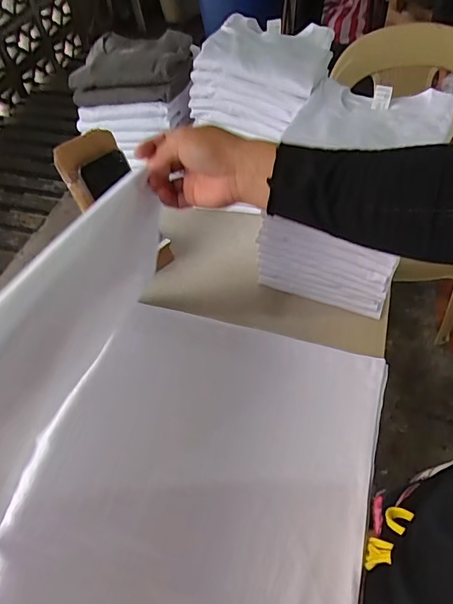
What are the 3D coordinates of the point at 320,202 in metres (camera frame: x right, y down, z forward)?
(0.082, -0.087, 0.374)

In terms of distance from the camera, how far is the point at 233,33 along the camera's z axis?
2.323ft

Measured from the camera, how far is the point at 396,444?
4.296 feet

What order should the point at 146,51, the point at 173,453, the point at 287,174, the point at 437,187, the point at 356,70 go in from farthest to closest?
1. the point at 356,70
2. the point at 146,51
3. the point at 173,453
4. the point at 287,174
5. the point at 437,187

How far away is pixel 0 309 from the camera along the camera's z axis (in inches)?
13.30

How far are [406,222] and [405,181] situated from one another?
0.112ft

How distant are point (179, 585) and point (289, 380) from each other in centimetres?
28.8

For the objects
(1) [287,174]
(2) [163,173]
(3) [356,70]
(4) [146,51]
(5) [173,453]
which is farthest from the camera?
(3) [356,70]

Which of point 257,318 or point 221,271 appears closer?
point 257,318

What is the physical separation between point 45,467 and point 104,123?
0.572 m

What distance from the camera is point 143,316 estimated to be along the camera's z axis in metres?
0.693

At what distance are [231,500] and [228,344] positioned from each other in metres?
0.220

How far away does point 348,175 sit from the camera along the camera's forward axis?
1.230ft

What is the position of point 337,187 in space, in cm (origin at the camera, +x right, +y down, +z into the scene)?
(9.7, -10.0, 37.3)

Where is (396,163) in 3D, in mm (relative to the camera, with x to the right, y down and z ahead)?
(147, -120, 369)

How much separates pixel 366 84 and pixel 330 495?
1.214m

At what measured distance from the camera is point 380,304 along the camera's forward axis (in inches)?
25.78

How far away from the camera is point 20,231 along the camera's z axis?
215.1 centimetres

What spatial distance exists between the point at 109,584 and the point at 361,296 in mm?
503

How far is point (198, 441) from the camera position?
59.5cm

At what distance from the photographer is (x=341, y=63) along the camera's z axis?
1213mm

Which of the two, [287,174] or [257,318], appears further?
[257,318]

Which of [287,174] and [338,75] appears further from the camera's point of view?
[338,75]
